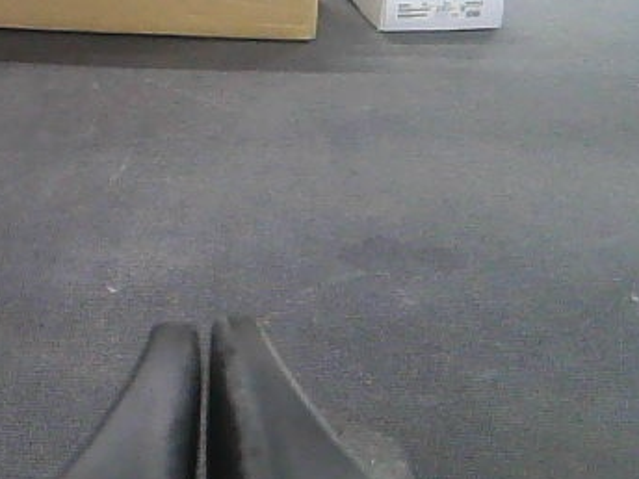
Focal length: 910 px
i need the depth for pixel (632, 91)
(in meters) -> 0.867 meters.
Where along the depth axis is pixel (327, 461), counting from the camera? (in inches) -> About 3.4 inches from the camera.
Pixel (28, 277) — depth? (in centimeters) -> It's roughly 49.9 centimeters from the lens.
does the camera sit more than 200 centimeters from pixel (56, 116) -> no
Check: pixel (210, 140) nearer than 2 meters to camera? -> yes
